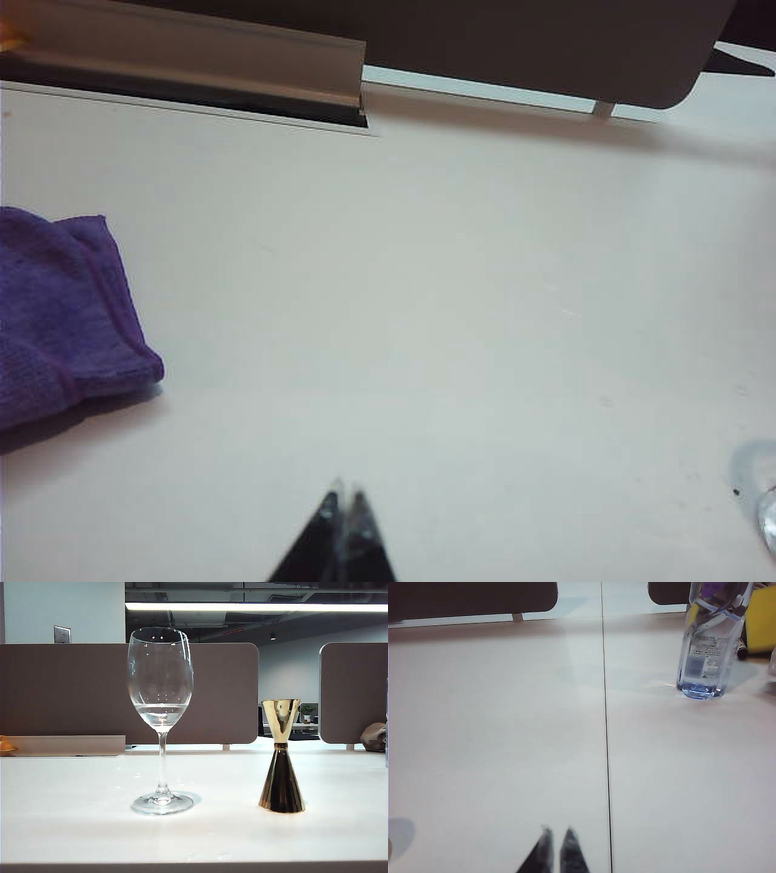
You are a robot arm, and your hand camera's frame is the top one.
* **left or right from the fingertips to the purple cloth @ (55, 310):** Left.
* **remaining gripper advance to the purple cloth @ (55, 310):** 16.3 centimeters.
